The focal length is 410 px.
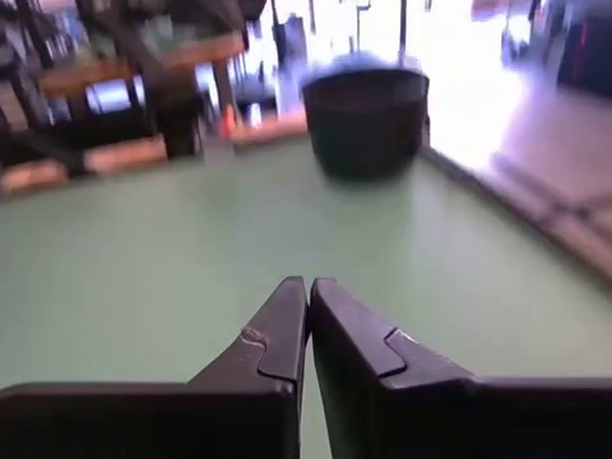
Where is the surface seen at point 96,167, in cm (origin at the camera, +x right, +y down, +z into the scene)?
(-36.8, -10.8, 69.9)

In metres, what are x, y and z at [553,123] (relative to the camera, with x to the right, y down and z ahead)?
(1.545, -0.666, 2.697)

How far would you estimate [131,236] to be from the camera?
55.1 cm

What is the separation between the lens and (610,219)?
185.3cm

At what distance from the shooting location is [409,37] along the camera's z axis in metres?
3.749

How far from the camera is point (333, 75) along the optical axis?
2.044 ft

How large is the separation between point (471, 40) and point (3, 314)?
4304 mm

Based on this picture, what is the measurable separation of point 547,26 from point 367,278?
3.866 meters

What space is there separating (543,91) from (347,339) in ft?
12.101

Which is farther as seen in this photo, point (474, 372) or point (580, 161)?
point (580, 161)

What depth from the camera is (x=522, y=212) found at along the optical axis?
49.4 cm

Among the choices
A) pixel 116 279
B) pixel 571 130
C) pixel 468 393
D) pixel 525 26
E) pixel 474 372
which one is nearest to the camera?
pixel 468 393

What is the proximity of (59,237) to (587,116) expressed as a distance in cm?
312.2

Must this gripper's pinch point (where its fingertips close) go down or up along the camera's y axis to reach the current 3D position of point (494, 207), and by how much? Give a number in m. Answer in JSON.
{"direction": "up", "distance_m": 0.046}

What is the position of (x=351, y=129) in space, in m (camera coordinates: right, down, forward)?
(0.054, -0.123, 0.515)

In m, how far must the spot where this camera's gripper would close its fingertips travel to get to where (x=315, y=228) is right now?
0.416

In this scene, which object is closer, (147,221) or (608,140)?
(147,221)

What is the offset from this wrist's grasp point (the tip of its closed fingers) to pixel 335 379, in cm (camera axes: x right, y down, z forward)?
(0.3, 1.1, -2.8)

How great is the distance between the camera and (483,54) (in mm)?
3912

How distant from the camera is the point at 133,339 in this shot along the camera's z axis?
39.7 cm

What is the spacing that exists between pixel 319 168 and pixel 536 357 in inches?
16.02

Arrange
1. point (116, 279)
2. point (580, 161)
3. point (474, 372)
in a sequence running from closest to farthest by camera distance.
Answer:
point (474, 372)
point (116, 279)
point (580, 161)

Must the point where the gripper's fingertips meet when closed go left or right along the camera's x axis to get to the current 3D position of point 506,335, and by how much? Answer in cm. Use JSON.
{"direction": "right", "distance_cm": 17.1}

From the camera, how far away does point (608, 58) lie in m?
2.824

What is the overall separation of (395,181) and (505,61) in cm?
382.2

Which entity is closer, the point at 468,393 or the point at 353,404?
the point at 468,393

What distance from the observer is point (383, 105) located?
49.6cm
